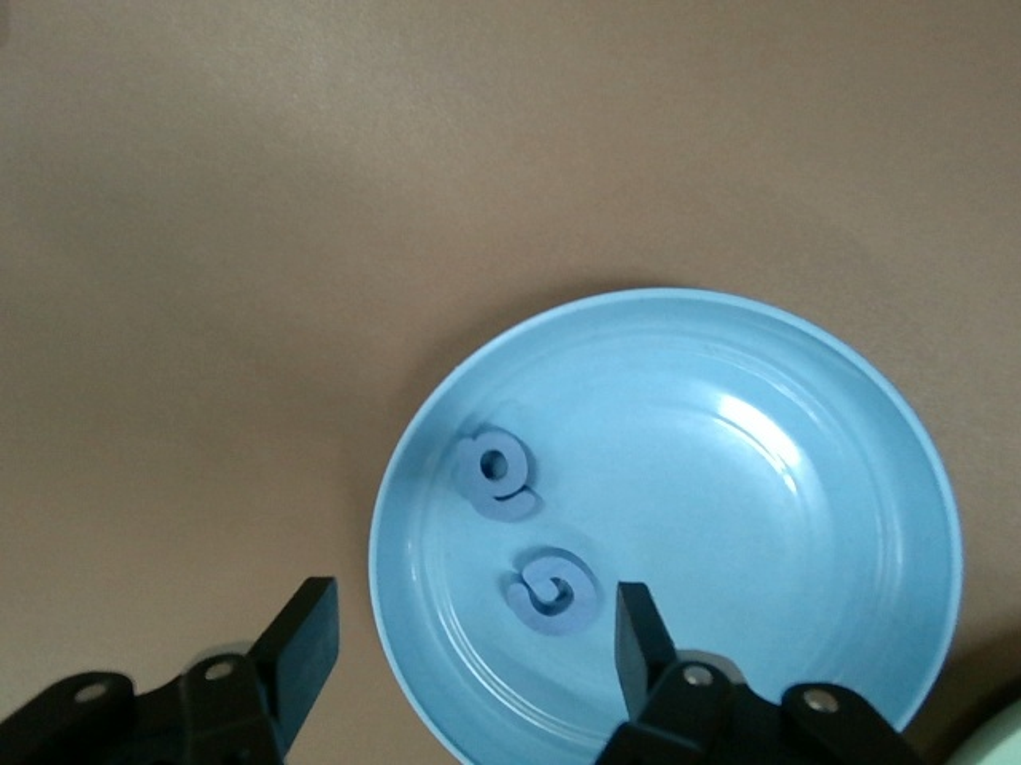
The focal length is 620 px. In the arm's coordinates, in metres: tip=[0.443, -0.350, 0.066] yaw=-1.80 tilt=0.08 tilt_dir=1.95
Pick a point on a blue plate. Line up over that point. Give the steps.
Blue plate: pixel (830, 528)
Where the gripper would land: (500, 530)
Gap right in the picture ≈ 0.120 m
Gap up in the picture ≈ 0.002 m
Picture right, in the arm's axes = (cos(yaw), sin(yaw)) = (cos(-1.80), sin(-1.80)) = (-0.227, -0.974)
Picture up, in the arm's axes = (-sin(yaw), cos(yaw)) = (0.974, -0.227)
Move = gap right * picture right + gap up * picture up = 0.120 * (-0.227, -0.974) + 0.002 * (0.974, -0.227) = (-0.025, -0.117) m
Target = tip + move = (0.443, -0.350) + (-0.025, -0.117) = (0.418, -0.467) m
Length of the move = sqrt((-0.025)^2 + (-0.117)^2) = 0.120 m
Lined up before the move (within 0.02 m)? 0.120 >= 0.02, so no
